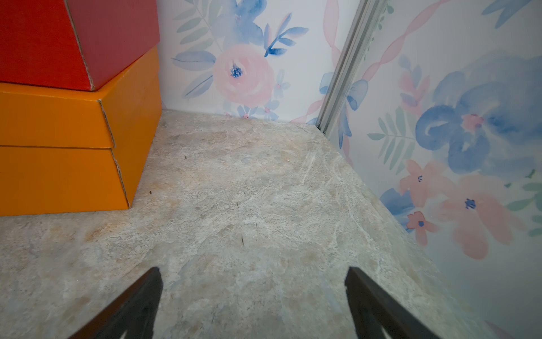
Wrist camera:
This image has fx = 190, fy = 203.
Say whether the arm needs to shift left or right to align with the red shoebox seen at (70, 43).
left
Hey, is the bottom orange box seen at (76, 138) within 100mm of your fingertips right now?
No
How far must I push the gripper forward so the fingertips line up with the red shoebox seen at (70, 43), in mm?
84
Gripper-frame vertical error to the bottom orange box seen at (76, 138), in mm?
up: 41
